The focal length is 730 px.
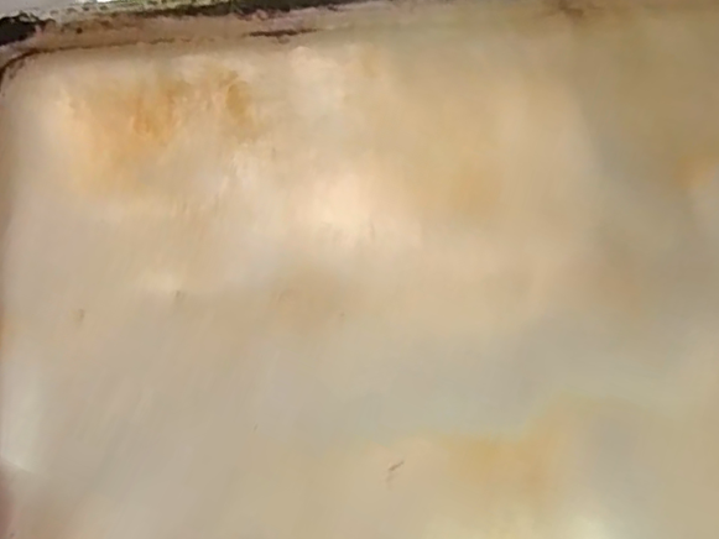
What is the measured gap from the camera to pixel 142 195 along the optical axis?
450mm

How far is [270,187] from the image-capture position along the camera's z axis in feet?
1.50

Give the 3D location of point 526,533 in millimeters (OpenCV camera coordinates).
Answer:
(87, 140, 385)

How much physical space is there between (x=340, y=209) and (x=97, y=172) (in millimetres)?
156

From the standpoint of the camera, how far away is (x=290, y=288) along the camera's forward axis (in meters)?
0.43

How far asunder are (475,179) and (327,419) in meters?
0.17

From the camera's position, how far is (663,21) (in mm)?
515

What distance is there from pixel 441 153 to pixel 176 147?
0.555 ft

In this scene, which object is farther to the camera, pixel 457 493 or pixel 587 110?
pixel 587 110

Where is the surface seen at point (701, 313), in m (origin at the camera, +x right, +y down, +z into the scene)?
(0.197, 0.027, 0.437)

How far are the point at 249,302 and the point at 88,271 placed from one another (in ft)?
0.33

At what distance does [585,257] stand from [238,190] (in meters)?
0.21

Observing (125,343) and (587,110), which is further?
(587,110)

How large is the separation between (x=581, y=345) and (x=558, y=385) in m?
0.03

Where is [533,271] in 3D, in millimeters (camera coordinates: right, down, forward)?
(102, 2, 439)

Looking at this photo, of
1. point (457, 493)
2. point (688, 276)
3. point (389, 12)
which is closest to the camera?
point (457, 493)

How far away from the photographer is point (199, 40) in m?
0.49

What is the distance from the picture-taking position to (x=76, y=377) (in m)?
0.40

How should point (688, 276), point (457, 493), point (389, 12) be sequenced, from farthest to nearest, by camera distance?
1. point (389, 12)
2. point (688, 276)
3. point (457, 493)

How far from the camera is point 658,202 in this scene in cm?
46.2

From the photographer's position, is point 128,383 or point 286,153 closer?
point 128,383

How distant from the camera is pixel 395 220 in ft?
1.46

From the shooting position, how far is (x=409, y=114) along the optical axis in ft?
1.55
